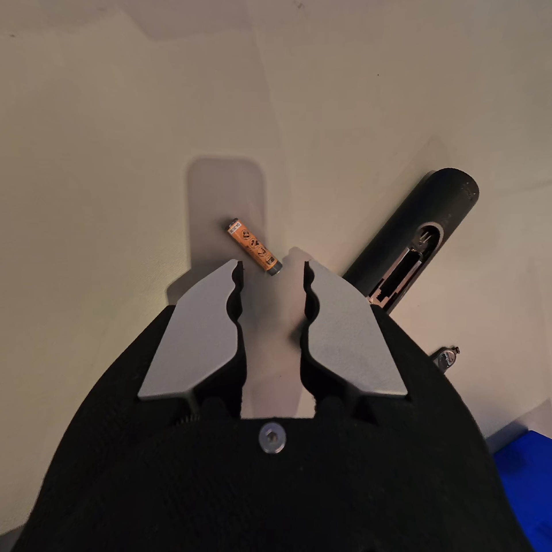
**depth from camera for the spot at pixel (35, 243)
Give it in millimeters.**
Approximately 125 millimeters.

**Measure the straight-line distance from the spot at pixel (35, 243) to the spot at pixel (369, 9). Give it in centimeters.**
Just about 25.8 centimeters.

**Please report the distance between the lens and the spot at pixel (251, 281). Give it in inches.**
The camera is 6.2 inches from the spot at pixel (251, 281).

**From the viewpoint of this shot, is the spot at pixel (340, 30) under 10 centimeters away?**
no

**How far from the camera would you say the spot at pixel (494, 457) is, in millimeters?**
Roughly 233 millimeters.

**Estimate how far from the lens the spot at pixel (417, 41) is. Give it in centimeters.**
Looks like 17.1 centimeters.

